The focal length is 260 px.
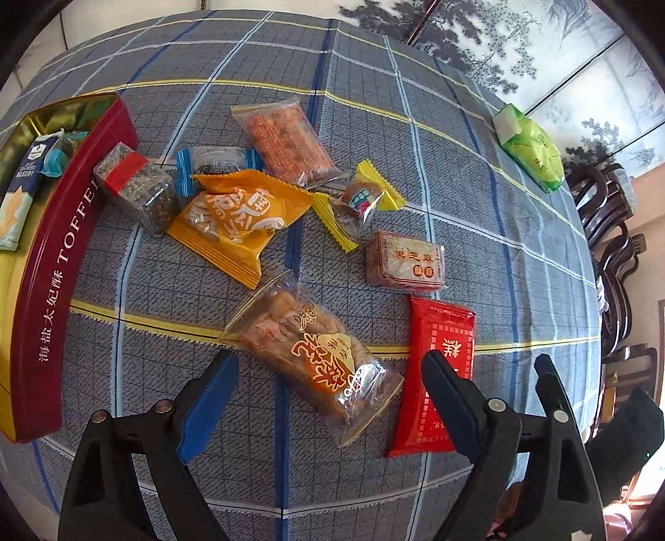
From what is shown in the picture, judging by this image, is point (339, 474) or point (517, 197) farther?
point (517, 197)

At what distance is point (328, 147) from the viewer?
0.180 metres

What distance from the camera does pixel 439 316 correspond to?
160 millimetres

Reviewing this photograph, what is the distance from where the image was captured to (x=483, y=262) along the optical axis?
0.201 metres

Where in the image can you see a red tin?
[54, 266]

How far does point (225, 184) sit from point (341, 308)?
0.318ft

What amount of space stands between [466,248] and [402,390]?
12.9 centimetres

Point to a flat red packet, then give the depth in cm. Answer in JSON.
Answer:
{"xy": [421, 409], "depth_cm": 13.7}

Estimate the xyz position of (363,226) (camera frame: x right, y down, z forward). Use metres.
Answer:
(0.020, -0.034, 0.154)

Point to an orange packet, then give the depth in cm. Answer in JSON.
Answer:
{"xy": [236, 217], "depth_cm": 11.7}

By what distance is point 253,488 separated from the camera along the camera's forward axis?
111mm

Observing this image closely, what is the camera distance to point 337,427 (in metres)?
0.132

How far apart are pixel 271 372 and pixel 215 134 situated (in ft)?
0.564

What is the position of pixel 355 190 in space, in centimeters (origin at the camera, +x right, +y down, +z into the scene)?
(1.5, -5.6, 14.9)

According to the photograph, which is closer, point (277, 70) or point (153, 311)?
point (153, 311)

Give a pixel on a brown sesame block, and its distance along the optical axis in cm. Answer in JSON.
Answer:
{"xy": [405, 259], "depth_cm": 14.5}

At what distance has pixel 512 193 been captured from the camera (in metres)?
0.250

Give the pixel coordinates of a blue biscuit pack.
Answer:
[20, 187]

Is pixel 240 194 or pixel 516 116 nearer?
pixel 240 194

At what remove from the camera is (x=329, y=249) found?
15.9 cm

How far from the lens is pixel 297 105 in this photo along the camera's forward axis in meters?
0.159

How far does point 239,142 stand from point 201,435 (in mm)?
181
